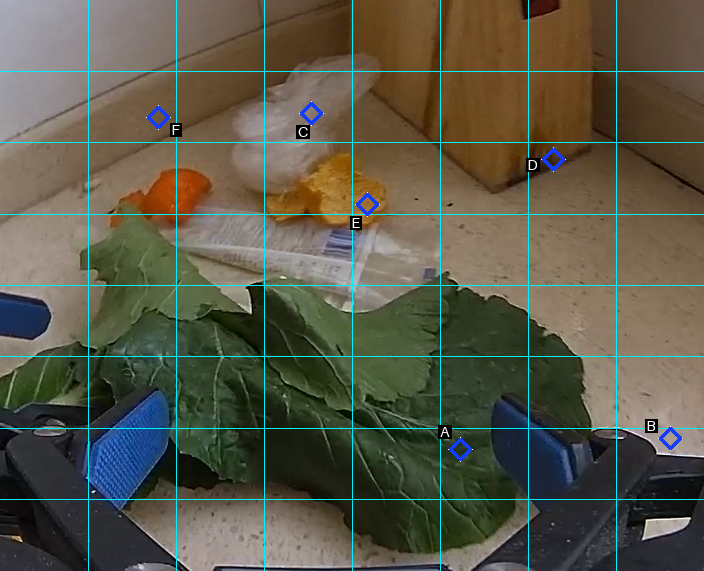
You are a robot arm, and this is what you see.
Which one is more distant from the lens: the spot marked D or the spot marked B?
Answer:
spot marked D
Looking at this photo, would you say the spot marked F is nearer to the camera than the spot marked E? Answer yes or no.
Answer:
No.
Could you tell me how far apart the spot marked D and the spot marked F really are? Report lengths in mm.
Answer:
235
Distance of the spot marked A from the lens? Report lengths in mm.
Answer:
201
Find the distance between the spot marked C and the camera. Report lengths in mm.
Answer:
307
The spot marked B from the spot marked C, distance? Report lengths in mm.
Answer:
232
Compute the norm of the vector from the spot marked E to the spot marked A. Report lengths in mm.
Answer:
134
